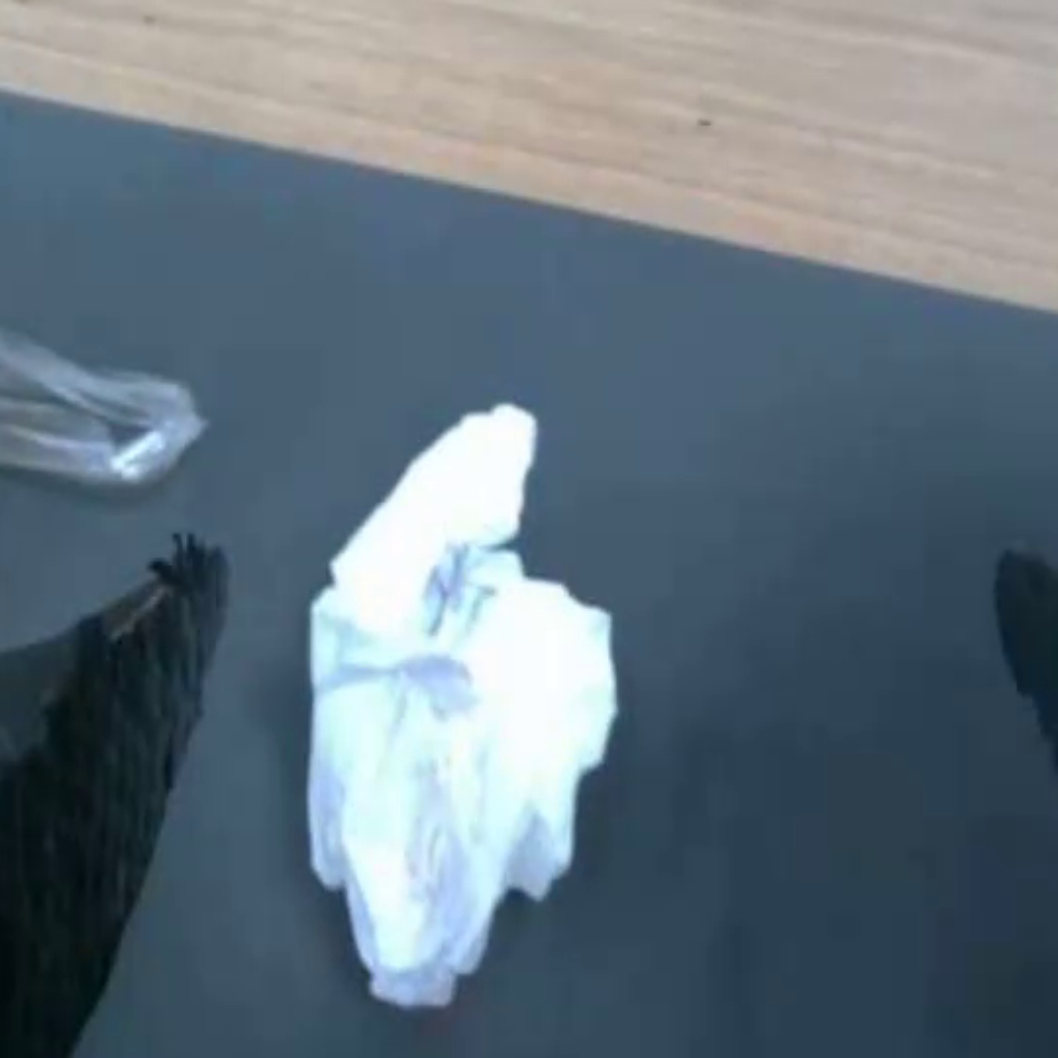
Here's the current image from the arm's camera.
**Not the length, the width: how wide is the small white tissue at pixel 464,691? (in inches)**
Something like 1.9 in.

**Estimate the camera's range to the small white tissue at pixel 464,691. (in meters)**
0.145 m from the camera.

